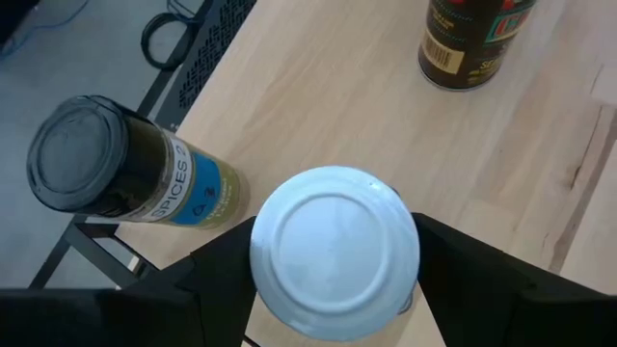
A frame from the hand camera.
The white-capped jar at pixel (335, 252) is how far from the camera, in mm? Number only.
79
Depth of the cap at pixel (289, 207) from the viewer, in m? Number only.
0.083
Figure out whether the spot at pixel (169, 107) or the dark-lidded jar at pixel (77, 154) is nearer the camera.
dark-lidded jar at pixel (77, 154)
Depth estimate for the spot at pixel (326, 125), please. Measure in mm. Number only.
205
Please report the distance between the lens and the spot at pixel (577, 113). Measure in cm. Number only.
30.6
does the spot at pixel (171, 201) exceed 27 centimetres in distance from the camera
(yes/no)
no
